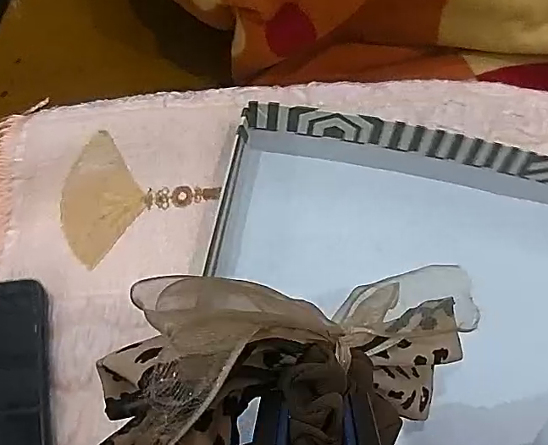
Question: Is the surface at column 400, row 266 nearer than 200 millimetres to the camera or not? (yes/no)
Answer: no

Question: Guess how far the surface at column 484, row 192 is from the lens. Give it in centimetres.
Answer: Somewhere near 26.7 centimetres.

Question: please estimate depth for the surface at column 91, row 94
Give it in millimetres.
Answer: That's 308 millimetres.

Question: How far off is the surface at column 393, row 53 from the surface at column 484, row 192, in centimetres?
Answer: The distance is about 9.5 centimetres.

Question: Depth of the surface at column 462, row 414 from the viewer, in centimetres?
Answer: Approximately 20.2 centimetres.

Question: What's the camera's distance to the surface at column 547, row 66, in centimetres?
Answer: The surface at column 547, row 66 sits about 29.9 centimetres away.

